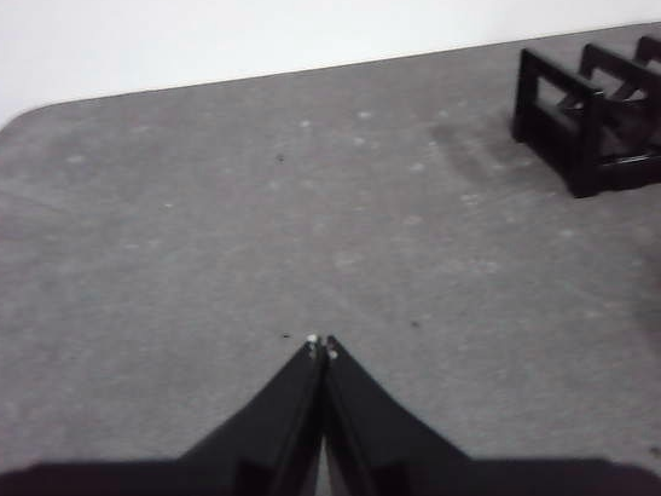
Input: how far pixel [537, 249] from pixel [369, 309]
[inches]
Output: 4.8 inches
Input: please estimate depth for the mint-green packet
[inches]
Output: I don't see the mint-green packet anywhere in the frame.
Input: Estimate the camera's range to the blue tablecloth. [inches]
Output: I can't spot any blue tablecloth.
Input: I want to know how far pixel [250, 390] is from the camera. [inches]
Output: 11.2 inches
